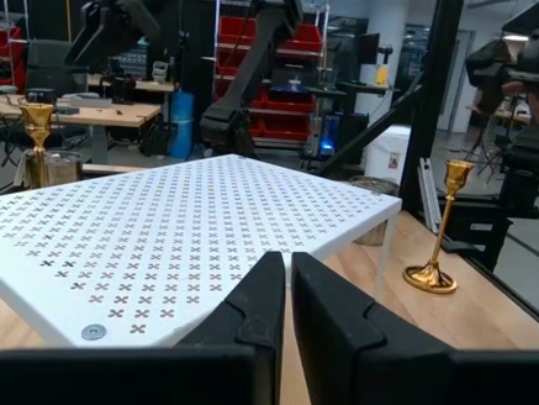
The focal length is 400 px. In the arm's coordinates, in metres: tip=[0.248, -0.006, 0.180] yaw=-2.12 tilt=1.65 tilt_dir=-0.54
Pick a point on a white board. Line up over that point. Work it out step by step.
White board: at (174, 225)
Going straight down, the gripper lands: below the picture
Error right in the picture ≈ -0.061 m
Error up in the picture ≈ 0.163 m
Picture right, in the arm's axes = (cos(yaw), sin(yaw)) = (cos(-2.12), sin(-2.12)) = (-0.522, -0.853)
Picture up, in the arm's axes = (-sin(yaw), cos(yaw)) = (0.853, -0.522)
Move = error right * picture right + error up * picture up = -0.061 * (-0.522, -0.853) + 0.163 * (0.853, -0.522) = (0.171, -0.033) m
Target = tip + move = (0.248, -0.006) + (0.171, -0.033) = (0.419, -0.039) m
Length of the move = sqrt(0.171^2 + (-0.033)^2) = 0.174 m
Lined up before the move (within 0.02 m)? 0.174 >= 0.02, so no
